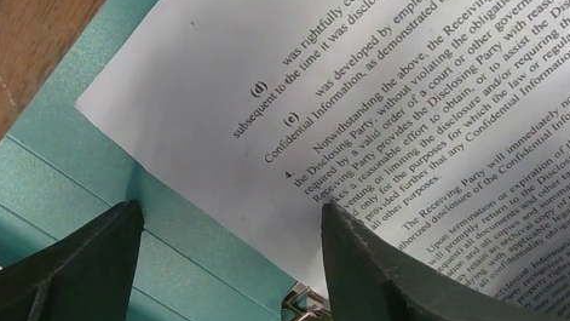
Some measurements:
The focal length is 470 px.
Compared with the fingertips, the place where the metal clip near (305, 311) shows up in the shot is lower.
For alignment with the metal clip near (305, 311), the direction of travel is right.
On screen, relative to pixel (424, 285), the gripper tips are higher.
